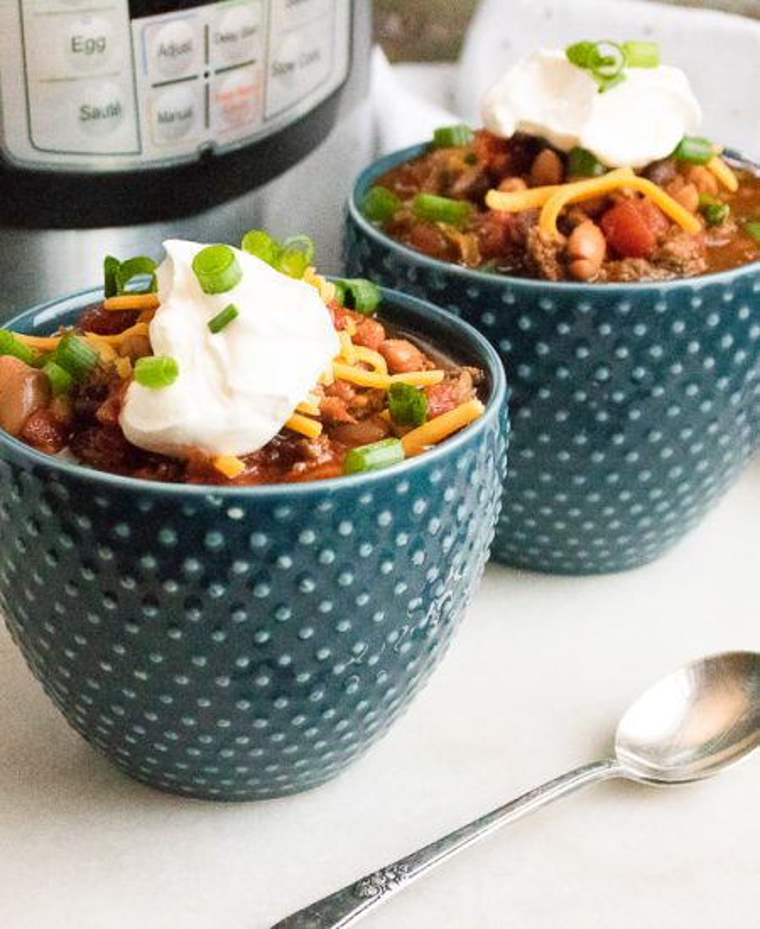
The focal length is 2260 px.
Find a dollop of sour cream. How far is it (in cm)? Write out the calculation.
Location: (230, 358)
Opposite edges: (149, 450), (296, 281)
Size in pixels = √((296 − 149)² + (450 − 281)²) = 224 px
Physical size ≈ 4.7 cm
Distance = focal length × physical size / size in pixels = 2260 × 4.7 / 224 = 47.4 cm
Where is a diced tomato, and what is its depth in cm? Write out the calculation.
Location: (634, 228)
Opposite edges: (602, 230), (667, 225)
Size in pixels = √((667 − 602)² + (230 − 225)²) = 65 px
Physical size ≈ 1.7 cm
Distance = focal length × physical size / size in pixels = 2260 × 1.7 / 65 = 59.1 cm
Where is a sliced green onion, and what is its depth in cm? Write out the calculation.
Location: (374, 456)
Opposite edges: (343, 465), (402, 448)
Size in pixels = √((402 − 343)² + (465 − 448)²) = 61 px
Physical size ≈ 1.3 cm
Distance = focal length × physical size / size in pixels = 2260 × 1.3 / 61 = 48.2 cm
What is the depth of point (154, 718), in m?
0.49
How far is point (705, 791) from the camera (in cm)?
52.6
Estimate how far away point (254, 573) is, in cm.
46.2
